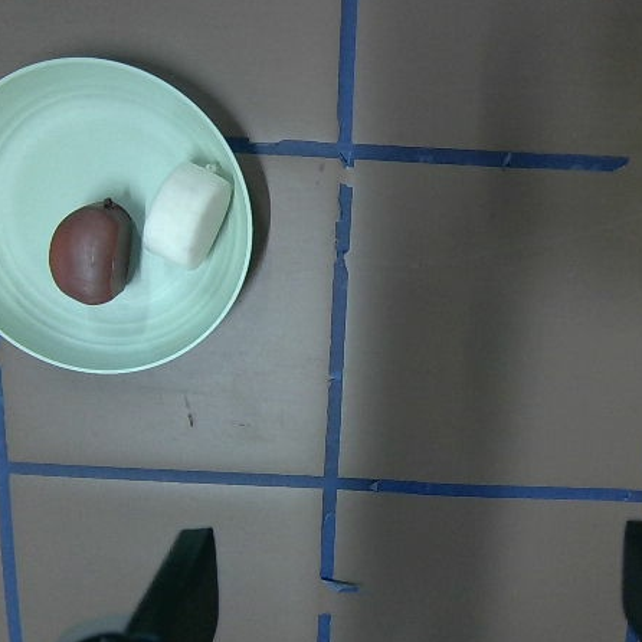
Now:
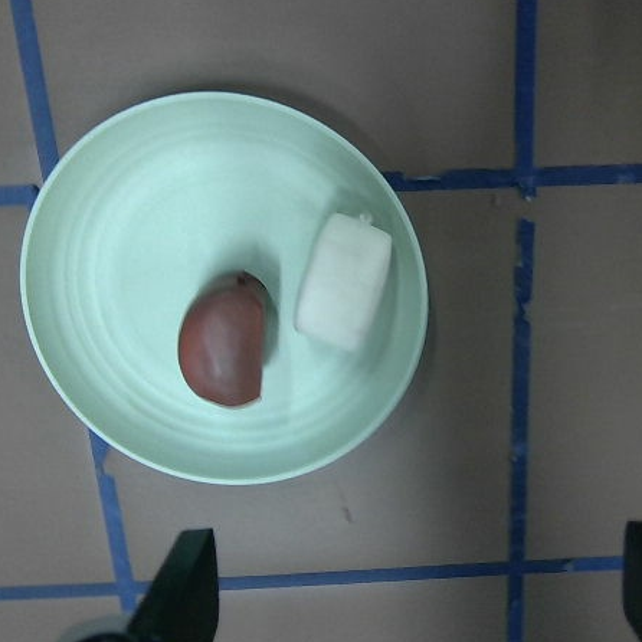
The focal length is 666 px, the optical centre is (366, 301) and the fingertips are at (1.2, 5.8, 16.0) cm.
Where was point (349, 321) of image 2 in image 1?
[181, 240]
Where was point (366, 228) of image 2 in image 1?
[207, 173]
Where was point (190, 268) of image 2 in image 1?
[73, 196]
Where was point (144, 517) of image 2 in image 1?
[22, 405]
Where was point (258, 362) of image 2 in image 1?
[112, 270]
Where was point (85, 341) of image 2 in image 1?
out of view
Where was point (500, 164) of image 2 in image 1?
[325, 138]
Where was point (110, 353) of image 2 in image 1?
[4, 259]
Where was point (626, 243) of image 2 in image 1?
[426, 212]
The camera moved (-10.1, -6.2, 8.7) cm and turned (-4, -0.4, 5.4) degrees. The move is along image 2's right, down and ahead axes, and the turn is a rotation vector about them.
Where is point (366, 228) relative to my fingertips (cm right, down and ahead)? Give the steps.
Match in image 1: (207, 173)
Lens distortion: small
With the camera's turn undone = (207, 173) rotated by (4, 0.4, -5.4) degrees = (196, 140)
Shift in x = 196 - 366 = -170 px
Pixels from centre = 196 - 366 = -170 px
Depth = (focal length * move right - pixels from centre * move ahead) / shift = (666 * (-10.1) - (-170) * 8.7) / (-170) = (-6726.6 - (-1479)) / (-170) = -5247.6 / (-170) = 30.9 cm
Right of the camera = (x - centre x) * depth / focal length = (366 - 366) * 30.9 / 666 = 0.0 cm
Down from the camera = (y - centre y) * depth / focal length = (228 - 301) * 30.9 / 666 = -3.4 cm
Offset = (right, down, depth) - fingertips = (0.0, -3.4, 30.9) - (1.2, 5.8, 16.0) = (-1.2, -9.2, 14.9) cm
Between the fingers? no
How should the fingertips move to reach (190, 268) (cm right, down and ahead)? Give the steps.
Match in image 1: (73, 196)
Lens distortion: small
With the camera's turn undone = (73, 196) rotated by (4, 0.4, -5.4) degrees = (64, 176)
Shift in x = 64 - 190 = -126 px
Pixels from centre = 64 - 366 = -302 px
Depth = (focal length * move right - pixels from centre * move ahead) / shift = (666 * (-10.1) - (-302) * 8.7) / (-126) = (-6726.6 - (-2627.4)) / (-126) = -4099.2 / (-126) = 32.5 cm
Right of the camera = (x - centre x) * depth / focal length = (190 - 366) * 32.5 / 666 = -8.6 cm
Down from the camera = (y - centre y) * depth / focal length = (268 - 301) * 32.5 / 666 = -1.6 cm
Offset = (right, down, depth) - fingertips = (-8.6, -1.6, 32.5) - (1.2, 5.8, 16.0) = (-9.8, -7.4, 16.5) cm
Between the fingers? no
